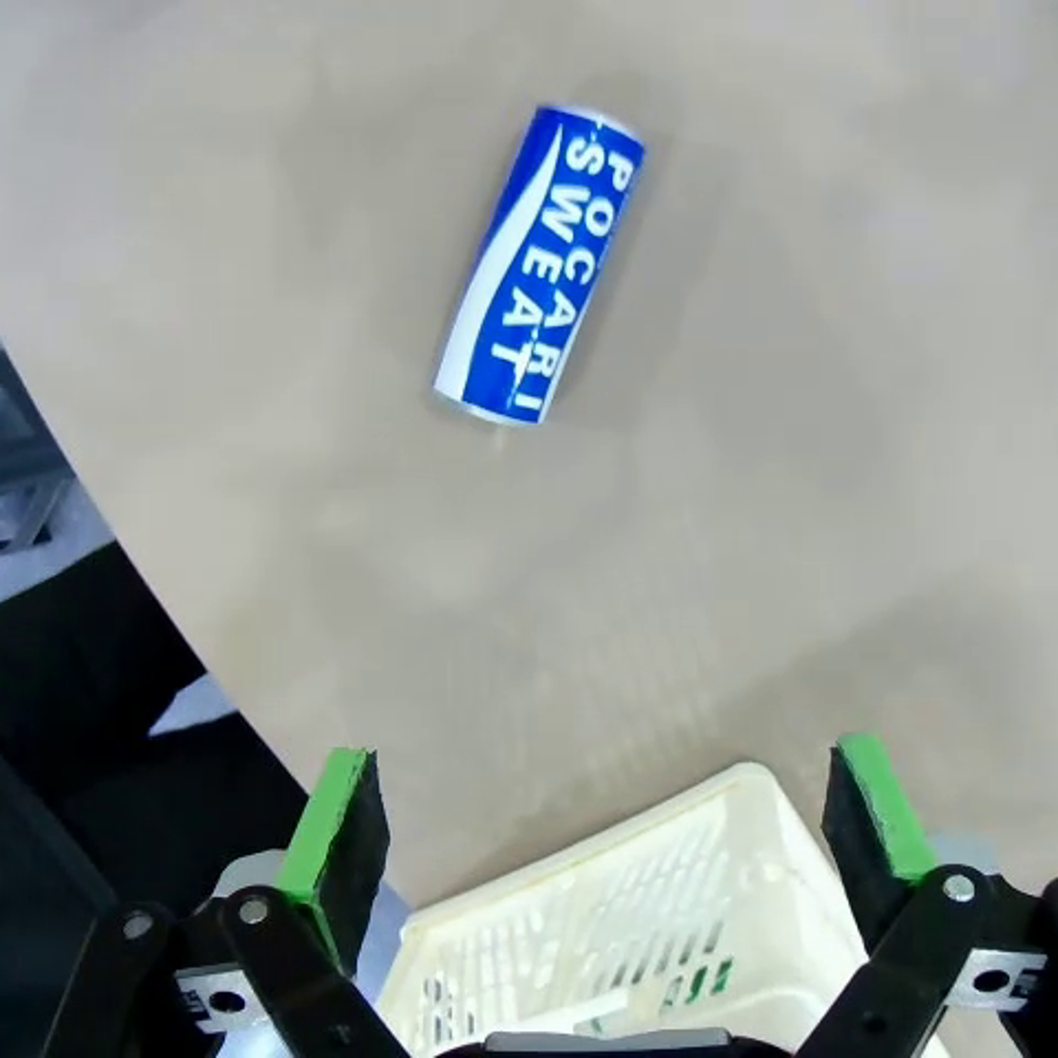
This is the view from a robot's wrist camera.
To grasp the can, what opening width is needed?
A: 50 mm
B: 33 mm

A

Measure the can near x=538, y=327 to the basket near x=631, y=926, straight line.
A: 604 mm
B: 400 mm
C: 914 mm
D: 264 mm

D

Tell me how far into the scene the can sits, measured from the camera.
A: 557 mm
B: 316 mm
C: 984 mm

B

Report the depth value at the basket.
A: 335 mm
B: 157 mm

A

